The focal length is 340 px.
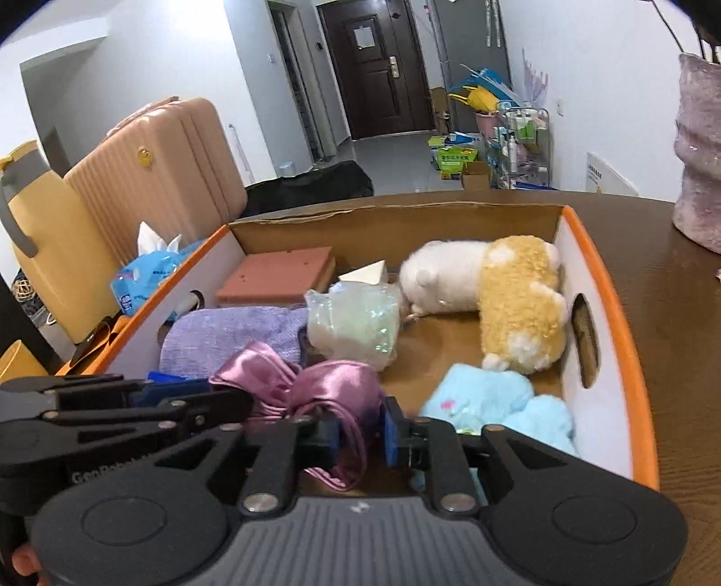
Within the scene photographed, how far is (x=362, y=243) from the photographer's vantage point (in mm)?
297

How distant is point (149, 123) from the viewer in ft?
0.987

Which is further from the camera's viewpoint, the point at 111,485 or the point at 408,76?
the point at 408,76

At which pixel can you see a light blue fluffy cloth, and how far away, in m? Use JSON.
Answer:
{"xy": [496, 401], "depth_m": 0.160}

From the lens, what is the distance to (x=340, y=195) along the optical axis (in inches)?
40.95

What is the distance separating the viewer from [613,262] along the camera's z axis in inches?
10.25

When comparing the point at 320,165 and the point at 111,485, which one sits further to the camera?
the point at 320,165

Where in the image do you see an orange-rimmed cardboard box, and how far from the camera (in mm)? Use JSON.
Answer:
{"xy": [618, 316], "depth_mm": 129}

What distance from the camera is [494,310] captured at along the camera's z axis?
0.194 meters

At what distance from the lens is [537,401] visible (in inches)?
6.24

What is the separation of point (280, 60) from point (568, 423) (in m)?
3.556

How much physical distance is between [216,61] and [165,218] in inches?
99.37

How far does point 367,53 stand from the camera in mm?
3258

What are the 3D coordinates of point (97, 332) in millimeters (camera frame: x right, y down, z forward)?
(-370, 10, 361)

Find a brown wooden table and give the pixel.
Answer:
(685, 383)

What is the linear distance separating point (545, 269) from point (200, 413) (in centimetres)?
21.5

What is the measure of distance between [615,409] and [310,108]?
153.39 inches

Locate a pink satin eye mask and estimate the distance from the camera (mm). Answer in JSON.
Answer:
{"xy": [334, 383], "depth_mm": 136}

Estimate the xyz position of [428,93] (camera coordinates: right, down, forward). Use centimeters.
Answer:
(85.8, -298.5, 351.8)

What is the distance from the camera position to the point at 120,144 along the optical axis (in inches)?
12.42
